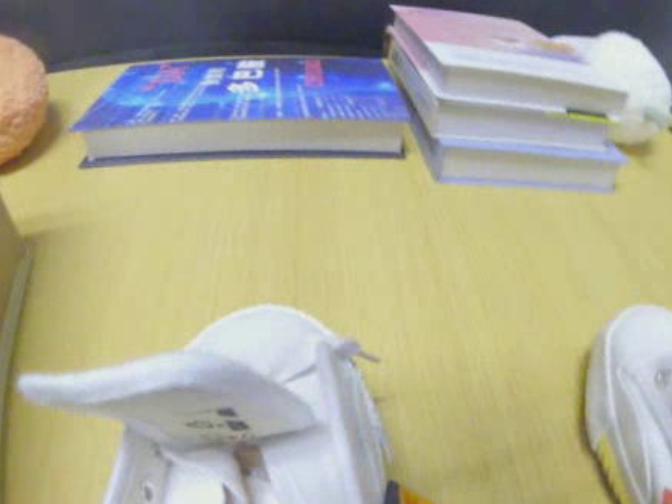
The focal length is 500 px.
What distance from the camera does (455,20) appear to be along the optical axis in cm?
47.8

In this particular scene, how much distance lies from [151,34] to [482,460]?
763 millimetres

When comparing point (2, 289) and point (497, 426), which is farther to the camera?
point (2, 289)

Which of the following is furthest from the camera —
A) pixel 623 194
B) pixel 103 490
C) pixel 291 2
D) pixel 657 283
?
pixel 291 2

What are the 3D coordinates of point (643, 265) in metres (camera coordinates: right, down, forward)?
(0.211, 0.006, 0.303)

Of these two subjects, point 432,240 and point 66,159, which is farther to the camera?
point 66,159

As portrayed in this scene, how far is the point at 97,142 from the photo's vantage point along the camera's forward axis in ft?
1.208

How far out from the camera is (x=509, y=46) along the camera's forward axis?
1.316 ft

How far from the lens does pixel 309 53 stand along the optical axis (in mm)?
713

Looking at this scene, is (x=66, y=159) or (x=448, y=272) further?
(x=66, y=159)

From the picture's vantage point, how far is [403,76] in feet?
1.469

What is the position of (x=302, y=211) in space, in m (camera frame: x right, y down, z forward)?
(-0.023, -0.032, 0.339)

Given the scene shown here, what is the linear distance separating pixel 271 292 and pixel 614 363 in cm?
18.0

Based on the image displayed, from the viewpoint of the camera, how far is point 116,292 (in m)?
0.273

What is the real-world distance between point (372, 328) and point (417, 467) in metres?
0.089

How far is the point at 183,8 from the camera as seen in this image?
64.4cm

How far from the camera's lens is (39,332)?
24.5cm

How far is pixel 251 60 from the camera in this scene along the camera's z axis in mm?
490

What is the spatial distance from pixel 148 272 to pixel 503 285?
0.210 m

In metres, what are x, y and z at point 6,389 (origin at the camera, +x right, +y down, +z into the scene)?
(-0.171, 0.074, 0.211)

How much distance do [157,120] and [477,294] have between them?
0.906 ft

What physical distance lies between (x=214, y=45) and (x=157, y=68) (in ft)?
0.868

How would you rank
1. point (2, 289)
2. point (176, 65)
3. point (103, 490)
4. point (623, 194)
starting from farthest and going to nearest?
1. point (176, 65)
2. point (623, 194)
3. point (2, 289)
4. point (103, 490)
